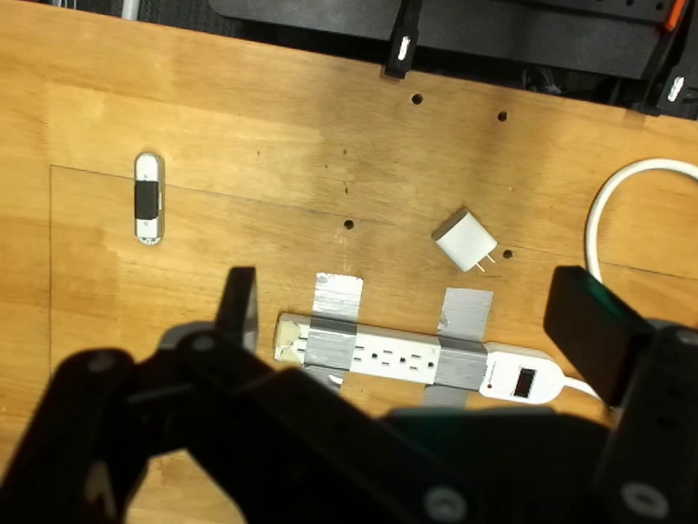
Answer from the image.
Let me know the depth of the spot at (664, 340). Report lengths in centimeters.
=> Around 11.9 centimeters.
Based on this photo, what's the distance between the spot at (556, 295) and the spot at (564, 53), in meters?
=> Close to 0.402 meters.
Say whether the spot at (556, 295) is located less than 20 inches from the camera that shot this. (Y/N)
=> Y
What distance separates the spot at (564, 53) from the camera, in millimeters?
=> Looks like 489 millimeters.
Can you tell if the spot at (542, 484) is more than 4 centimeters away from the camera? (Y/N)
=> Y
